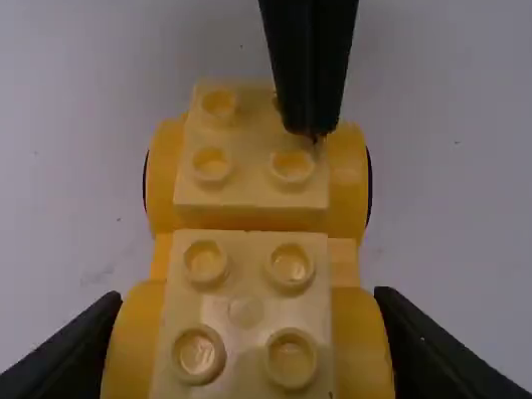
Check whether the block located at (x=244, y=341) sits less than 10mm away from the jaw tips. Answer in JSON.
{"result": false}
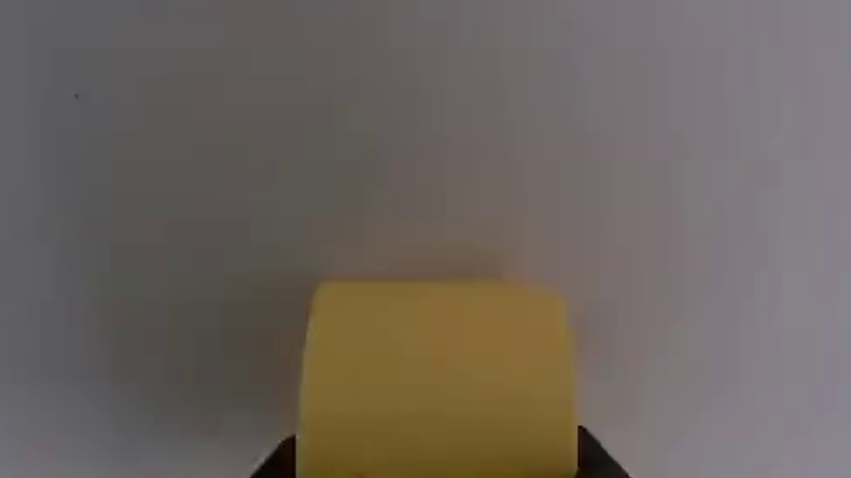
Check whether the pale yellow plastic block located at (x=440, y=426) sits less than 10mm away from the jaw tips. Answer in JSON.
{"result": false}
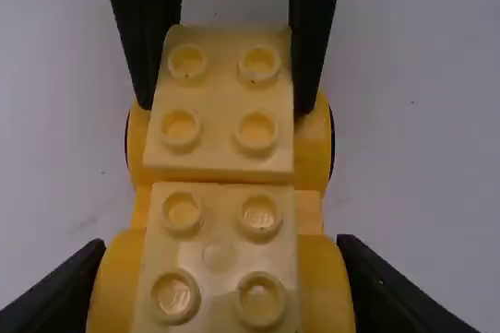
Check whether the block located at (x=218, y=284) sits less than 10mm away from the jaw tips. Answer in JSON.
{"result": false}
